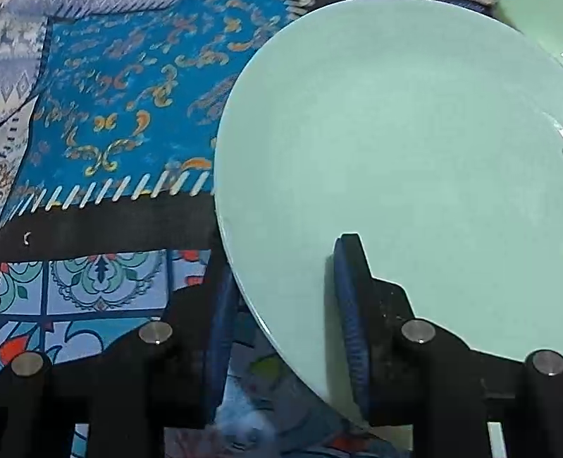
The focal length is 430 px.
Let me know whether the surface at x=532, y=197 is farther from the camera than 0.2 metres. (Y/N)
N
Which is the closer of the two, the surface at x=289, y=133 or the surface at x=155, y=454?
the surface at x=155, y=454
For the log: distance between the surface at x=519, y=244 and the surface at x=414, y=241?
approximately 0.044 metres
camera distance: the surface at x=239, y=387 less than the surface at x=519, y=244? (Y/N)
N
